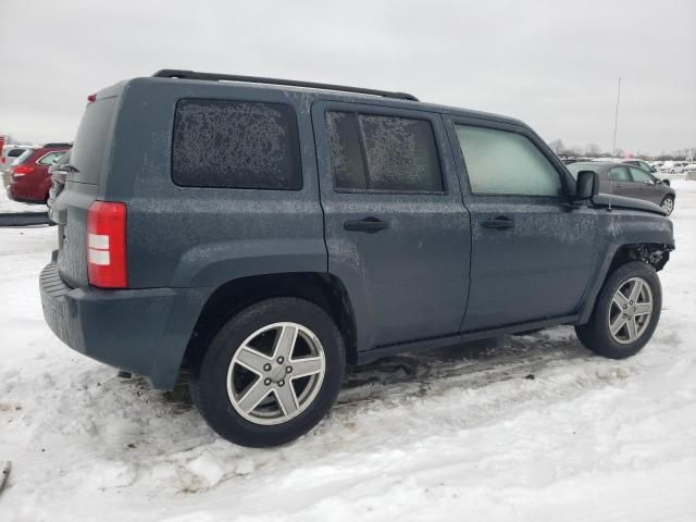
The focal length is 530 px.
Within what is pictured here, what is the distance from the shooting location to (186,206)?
8.13 ft

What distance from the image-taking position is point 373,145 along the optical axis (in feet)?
10.0

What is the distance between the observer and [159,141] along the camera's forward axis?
2469mm

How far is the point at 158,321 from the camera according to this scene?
2.46 metres

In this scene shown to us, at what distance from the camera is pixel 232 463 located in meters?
2.66

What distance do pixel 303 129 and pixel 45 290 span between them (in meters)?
1.62

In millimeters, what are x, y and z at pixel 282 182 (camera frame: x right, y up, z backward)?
(-340, 407, -2754)

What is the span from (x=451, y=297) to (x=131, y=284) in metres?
1.85

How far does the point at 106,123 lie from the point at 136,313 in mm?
934

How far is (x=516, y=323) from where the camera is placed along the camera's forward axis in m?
3.70

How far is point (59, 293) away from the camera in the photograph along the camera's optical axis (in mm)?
2662

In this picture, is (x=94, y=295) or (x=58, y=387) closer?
(x=94, y=295)

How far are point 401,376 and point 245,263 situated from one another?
1.67 m

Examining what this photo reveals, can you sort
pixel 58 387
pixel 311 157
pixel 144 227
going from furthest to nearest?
pixel 58 387 → pixel 311 157 → pixel 144 227

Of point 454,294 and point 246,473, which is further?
point 454,294

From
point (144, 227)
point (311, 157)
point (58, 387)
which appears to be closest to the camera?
point (144, 227)

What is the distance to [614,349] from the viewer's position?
4137 mm

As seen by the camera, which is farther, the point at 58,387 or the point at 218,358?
the point at 58,387

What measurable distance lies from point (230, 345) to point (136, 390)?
1.16m

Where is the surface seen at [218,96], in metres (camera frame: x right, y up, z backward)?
(-0.64, 0.81, -2.63)

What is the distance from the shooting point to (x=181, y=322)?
2.50 meters

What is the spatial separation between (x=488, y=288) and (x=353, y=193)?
115cm

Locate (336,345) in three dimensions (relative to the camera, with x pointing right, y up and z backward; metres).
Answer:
(-0.06, -0.46, -2.93)
